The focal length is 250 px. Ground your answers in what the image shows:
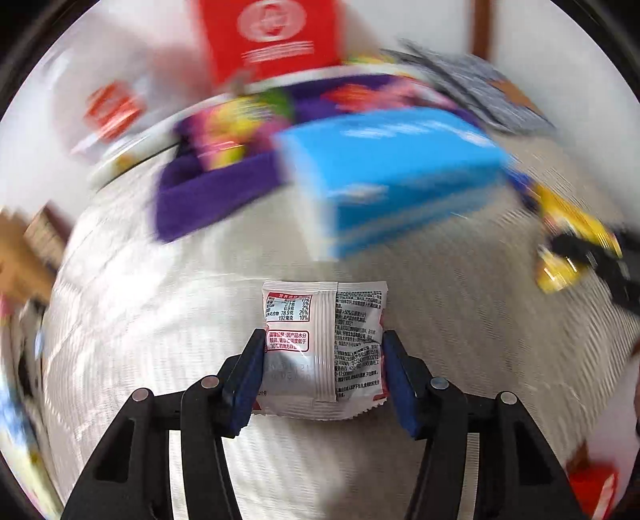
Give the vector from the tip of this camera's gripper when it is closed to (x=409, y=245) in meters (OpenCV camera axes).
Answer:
(0.057, -0.053, 0.027)

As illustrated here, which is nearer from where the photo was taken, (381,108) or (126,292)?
(126,292)

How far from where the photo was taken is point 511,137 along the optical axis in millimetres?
255

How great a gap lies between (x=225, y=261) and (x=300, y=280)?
59mm

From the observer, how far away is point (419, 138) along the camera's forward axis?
0.425ft

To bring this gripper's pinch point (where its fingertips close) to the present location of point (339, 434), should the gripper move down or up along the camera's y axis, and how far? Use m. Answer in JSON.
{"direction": "down", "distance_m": 0.045}

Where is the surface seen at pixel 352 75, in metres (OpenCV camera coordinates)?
(0.044, -0.313, 0.296)

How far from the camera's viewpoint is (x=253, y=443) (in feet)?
0.33

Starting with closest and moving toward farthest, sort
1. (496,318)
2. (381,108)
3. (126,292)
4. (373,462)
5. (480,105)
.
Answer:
1. (373,462)
2. (496,318)
3. (126,292)
4. (381,108)
5. (480,105)

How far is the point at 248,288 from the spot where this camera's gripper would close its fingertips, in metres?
0.06

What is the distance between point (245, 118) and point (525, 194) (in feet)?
0.90

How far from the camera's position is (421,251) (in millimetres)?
155

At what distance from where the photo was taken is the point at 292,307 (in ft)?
0.37

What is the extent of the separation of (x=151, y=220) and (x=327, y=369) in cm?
22.8

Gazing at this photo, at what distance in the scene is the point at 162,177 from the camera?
171 mm

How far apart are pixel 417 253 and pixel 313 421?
120 millimetres

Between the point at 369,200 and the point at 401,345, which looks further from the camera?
the point at 369,200

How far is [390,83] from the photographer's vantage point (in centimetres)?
29.3

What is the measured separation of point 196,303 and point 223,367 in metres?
0.08

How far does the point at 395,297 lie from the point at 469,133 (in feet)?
0.44

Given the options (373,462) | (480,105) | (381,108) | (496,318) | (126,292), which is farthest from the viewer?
(480,105)

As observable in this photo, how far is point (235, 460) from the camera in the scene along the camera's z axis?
0.315ft

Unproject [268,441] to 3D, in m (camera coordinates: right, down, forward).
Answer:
(-0.029, 0.086, 0.102)

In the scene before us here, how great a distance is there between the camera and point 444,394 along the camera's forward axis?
0.07m

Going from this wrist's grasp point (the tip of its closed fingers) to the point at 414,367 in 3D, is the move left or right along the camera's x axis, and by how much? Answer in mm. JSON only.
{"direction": "right", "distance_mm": 34}

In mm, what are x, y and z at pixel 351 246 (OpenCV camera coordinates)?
(16, -16, 151)

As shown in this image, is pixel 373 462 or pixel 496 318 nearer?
pixel 373 462
